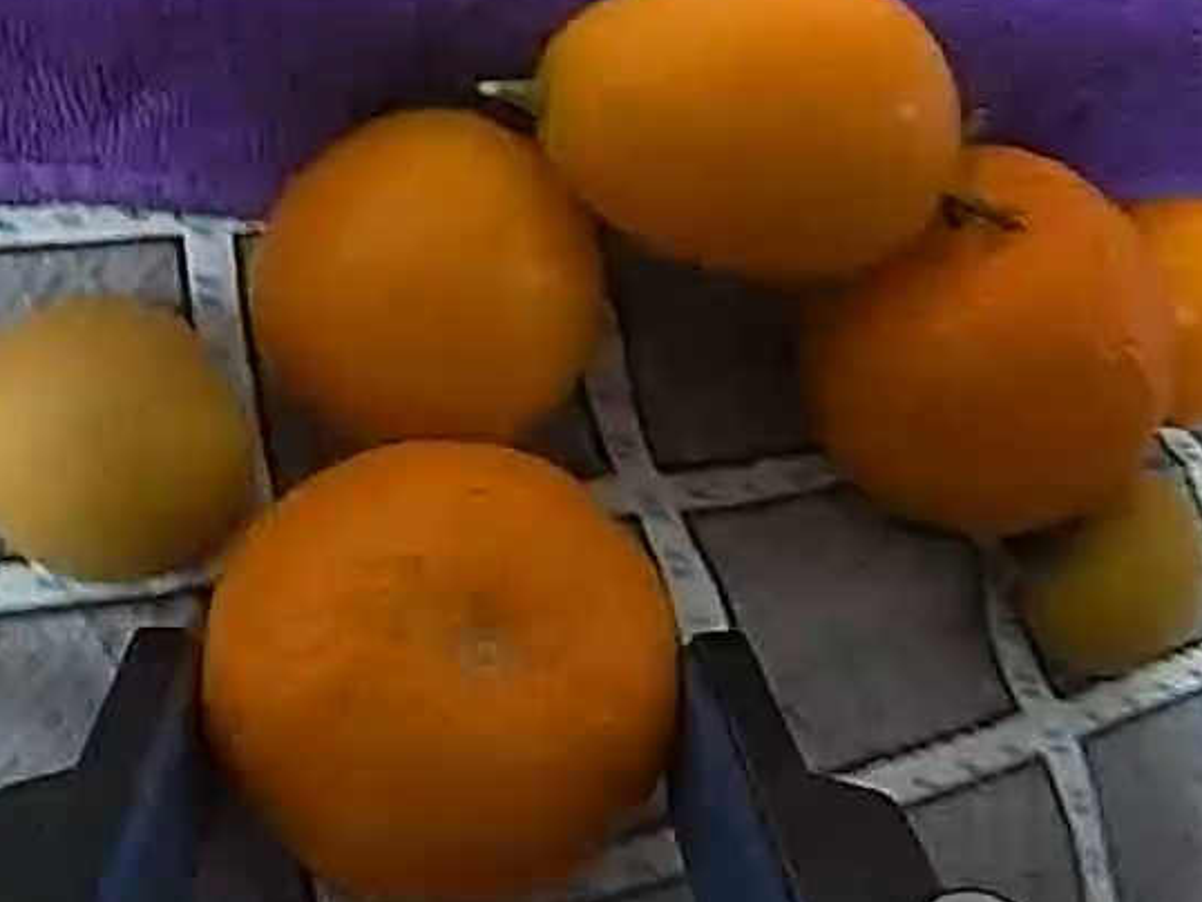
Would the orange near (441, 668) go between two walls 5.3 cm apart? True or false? true
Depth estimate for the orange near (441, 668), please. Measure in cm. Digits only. 10.1
